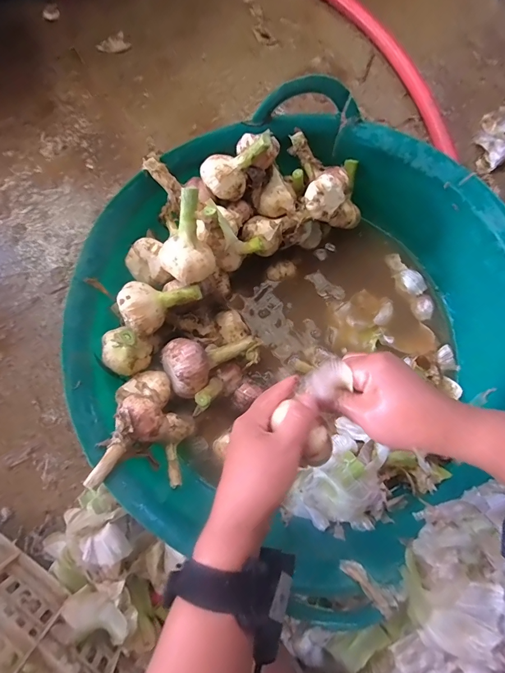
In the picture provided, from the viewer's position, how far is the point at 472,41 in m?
0.79

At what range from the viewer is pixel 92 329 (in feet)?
1.35

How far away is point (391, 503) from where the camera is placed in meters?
0.43

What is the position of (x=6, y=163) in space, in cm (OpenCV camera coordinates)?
(-44.1, -31.0, 64.9)

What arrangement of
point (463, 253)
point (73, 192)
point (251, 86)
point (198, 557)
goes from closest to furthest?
1. point (198, 557)
2. point (463, 253)
3. point (73, 192)
4. point (251, 86)

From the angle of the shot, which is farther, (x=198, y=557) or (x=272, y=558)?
(x=272, y=558)

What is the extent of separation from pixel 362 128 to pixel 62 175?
20.21 inches

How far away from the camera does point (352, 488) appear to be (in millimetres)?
402

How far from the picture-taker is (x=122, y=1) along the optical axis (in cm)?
79.4

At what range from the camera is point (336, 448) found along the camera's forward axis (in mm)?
442

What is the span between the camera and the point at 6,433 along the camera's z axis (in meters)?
0.53

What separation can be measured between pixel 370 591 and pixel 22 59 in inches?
42.57

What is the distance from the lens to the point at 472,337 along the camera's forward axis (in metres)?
0.50

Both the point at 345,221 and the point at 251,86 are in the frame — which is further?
the point at 251,86

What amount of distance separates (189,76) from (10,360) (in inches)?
24.82

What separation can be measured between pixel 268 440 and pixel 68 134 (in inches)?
27.68

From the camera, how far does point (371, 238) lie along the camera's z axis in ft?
1.82

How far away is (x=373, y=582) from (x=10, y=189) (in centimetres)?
78.3

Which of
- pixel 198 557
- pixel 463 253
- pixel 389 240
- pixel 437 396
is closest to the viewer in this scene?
pixel 198 557

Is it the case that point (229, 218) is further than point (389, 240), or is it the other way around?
point (389, 240)

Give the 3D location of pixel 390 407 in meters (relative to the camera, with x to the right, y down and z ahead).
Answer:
(0.104, 0.054, 0.273)

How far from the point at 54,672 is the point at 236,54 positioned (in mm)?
1021

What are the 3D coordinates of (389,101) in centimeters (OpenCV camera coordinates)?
(27.8, -47.7, 73.5)
